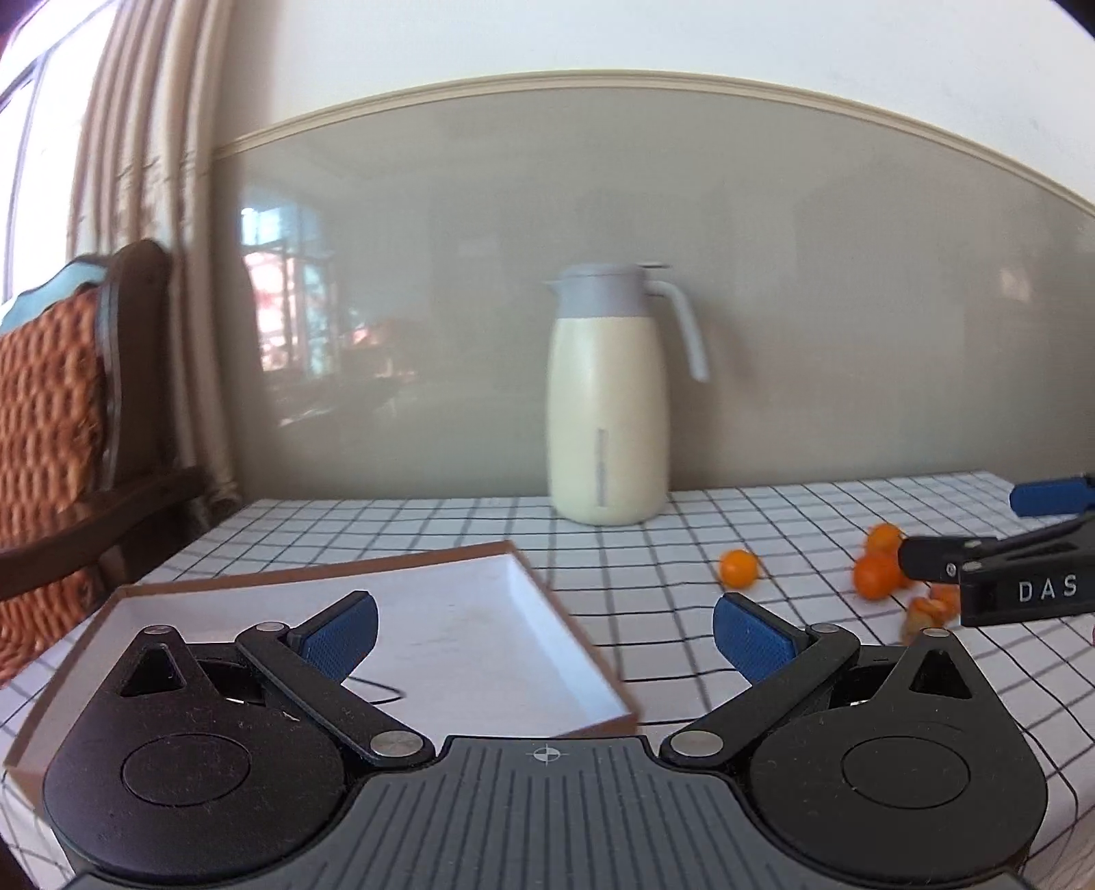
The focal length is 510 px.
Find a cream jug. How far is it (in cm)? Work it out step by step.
Pixel: (606, 397)
Edge pixels: (627, 263), (627, 525)
Size in pixels = 525 - 263 = 262 px
Real size ≈ 27.0 cm
Depth = focal length × real size / size in pixels = 510 × 27.0 / 262 = 52.6 cm
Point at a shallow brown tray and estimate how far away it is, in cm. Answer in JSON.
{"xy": [478, 616], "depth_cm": 36.7}
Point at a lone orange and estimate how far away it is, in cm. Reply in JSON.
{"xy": [738, 568], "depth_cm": 38.2}
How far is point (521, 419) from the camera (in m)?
0.657
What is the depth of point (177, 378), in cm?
59.3
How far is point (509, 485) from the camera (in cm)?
67.7
